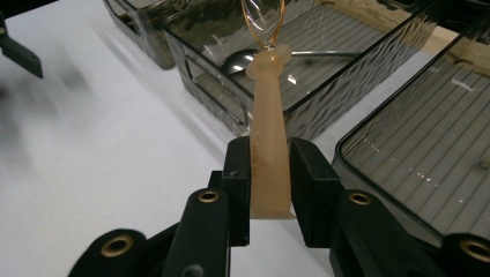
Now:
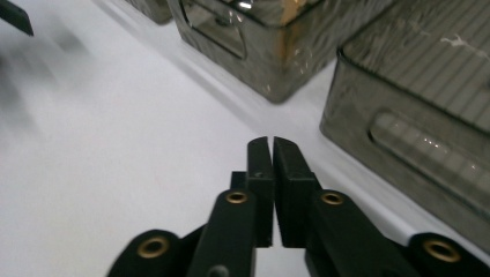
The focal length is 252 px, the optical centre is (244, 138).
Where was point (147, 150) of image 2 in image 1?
[142, 207]
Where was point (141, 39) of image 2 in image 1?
[145, 83]
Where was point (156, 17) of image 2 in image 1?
[160, 62]
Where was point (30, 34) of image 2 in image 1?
[40, 76]
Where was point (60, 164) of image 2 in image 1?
[54, 214]
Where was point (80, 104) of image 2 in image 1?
[79, 149]
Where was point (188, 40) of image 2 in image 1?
[191, 91]
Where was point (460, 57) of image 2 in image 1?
[453, 132]
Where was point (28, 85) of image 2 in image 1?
[29, 123]
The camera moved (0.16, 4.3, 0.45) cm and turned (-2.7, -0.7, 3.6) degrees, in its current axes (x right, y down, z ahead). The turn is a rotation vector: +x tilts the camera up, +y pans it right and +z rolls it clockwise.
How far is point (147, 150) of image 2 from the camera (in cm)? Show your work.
In image 1: (142, 207)
Lens distortion: small
Corrected for the turn = (142, 207) rotated by (2.7, 0.7, -3.6) degrees = (151, 200)
Parallax in y = 200 − 150 = 50 px
Pixels from centre = 200 − 138 = 62 px
Depth = (focal length × move down − pixels from centre × move ahead) ÷ parallax = (252 × 4.3 − 62 × 0.45) ÷ 50 = (1083.6 − 27.9) ÷ 50 = 1055.7 ÷ 50 = 21.1 cm
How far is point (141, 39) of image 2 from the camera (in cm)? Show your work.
In image 1: (145, 83)
Lens distortion: small
Corrected for the turn = (145, 83) rotated by (2.7, 0.7, -3.6) degrees = (144, 77)
Parallax in y = 77 − 39 = 38 px
Pixels from centre = 77 − 138 = -61 px
Depth = (focal length × move down − pixels from centre × move ahead) ÷ parallax = (252 × 4.3 − (-61) × 0.45) ÷ 38 = (1083.6 − (-27.45)) ÷ 38 = 1111.05 ÷ 38 = 29.2 cm
